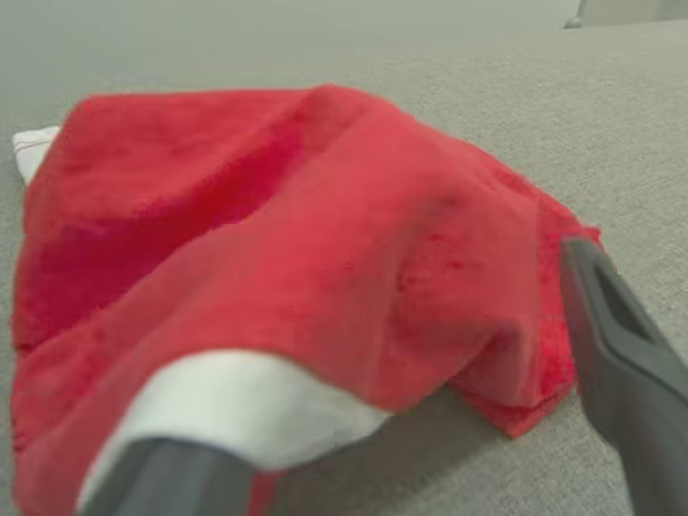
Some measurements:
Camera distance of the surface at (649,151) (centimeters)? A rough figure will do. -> 35cm
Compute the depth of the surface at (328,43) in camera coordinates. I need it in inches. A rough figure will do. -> 30in
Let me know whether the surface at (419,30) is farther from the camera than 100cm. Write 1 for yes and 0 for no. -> 0
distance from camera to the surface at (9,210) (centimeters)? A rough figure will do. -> 27cm
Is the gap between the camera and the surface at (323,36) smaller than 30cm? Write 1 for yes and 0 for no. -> 0
